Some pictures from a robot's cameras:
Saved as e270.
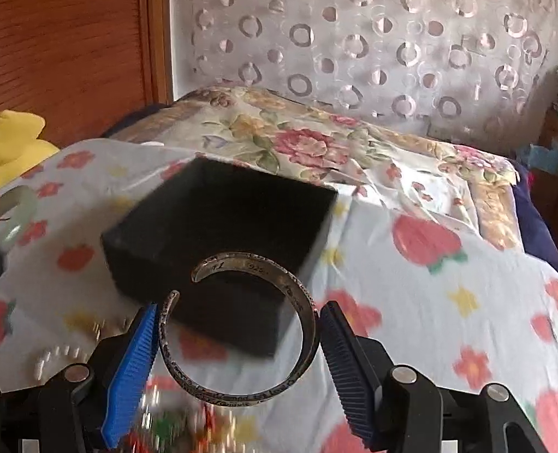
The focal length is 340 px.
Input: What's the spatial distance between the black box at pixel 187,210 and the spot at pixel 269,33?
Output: Measured point to point, the black box at pixel 187,210 and the spot at pixel 269,33 are 75.1 inches apart.
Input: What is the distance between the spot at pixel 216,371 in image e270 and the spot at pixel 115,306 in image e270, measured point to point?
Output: Taking depth into account, the spot at pixel 216,371 in image e270 and the spot at pixel 115,306 in image e270 are 3.6 inches apart.
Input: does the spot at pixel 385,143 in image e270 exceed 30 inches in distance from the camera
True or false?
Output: True
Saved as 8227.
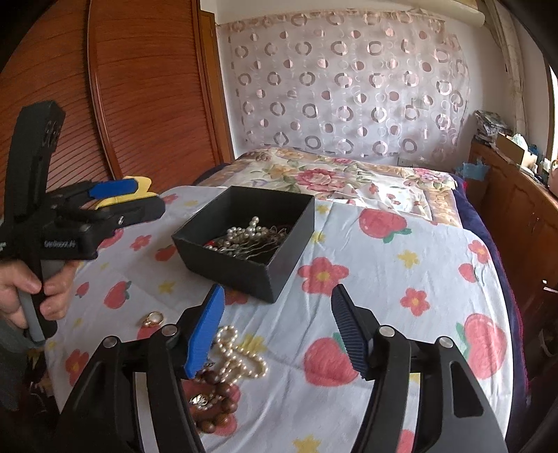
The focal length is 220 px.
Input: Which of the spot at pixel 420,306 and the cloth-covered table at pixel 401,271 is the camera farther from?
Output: Seen from the camera, of the spot at pixel 420,306 and the cloth-covered table at pixel 401,271 the further one is the cloth-covered table at pixel 401,271.
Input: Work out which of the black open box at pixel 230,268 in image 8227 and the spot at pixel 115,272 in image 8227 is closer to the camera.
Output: Out of the black open box at pixel 230,268 in image 8227 and the spot at pixel 115,272 in image 8227, closest to the camera is the black open box at pixel 230,268 in image 8227.
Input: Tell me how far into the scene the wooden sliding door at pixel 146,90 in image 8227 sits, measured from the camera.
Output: The range from the camera to the wooden sliding door at pixel 146,90 in image 8227 is 27.1 inches.
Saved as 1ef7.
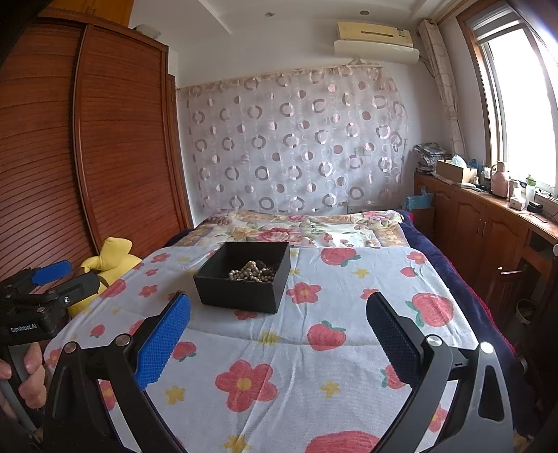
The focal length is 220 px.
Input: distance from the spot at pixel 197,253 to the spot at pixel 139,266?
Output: Going straight from the spot at pixel 197,253 to the spot at pixel 139,266 covers 6.4 inches.
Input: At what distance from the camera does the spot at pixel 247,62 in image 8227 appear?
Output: The spot at pixel 247,62 in image 8227 is at a depth of 62.7 inches.
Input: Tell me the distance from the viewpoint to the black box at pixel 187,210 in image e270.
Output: The estimated depth of the black box at pixel 187,210 in image e270 from the camera is 11.3 inches.
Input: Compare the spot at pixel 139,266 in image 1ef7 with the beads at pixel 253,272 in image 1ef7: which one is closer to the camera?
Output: Of the spot at pixel 139,266 in image 1ef7 and the beads at pixel 253,272 in image 1ef7, the lower depth value goes to the beads at pixel 253,272 in image 1ef7.
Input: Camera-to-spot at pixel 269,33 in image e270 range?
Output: From the lens, the spot at pixel 269,33 in image e270 is about 71.0 inches away.
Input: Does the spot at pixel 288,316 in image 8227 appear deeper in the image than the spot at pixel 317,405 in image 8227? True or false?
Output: True
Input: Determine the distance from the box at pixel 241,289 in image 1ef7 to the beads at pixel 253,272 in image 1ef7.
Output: Straight-line distance, the box at pixel 241,289 in image 1ef7 to the beads at pixel 253,272 in image 1ef7: 2.5 inches.
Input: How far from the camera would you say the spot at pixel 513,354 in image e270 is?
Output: The spot at pixel 513,354 in image e270 has a depth from the camera of 8.2 inches.
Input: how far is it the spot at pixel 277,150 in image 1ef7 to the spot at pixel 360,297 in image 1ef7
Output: The estimated distance from the spot at pixel 360,297 in image 1ef7 to the spot at pixel 277,150 in image 1ef7 is 76.7 inches.
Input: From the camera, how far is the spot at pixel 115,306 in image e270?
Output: From the lens, the spot at pixel 115,306 in image e270 is about 8.7 inches away.
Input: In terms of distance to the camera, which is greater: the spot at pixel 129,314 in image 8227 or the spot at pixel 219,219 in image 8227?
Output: Between the spot at pixel 129,314 in image 8227 and the spot at pixel 219,219 in image 8227, the greater distance from the camera belongs to the spot at pixel 219,219 in image 8227.
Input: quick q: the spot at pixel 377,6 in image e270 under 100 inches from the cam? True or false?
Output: True
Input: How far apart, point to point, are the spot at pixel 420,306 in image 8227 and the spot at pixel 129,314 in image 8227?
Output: The segment joining the spot at pixel 420,306 in image 8227 and the spot at pixel 129,314 in image 8227 has a length of 13.0 inches.
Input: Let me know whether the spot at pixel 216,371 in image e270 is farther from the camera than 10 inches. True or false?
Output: False
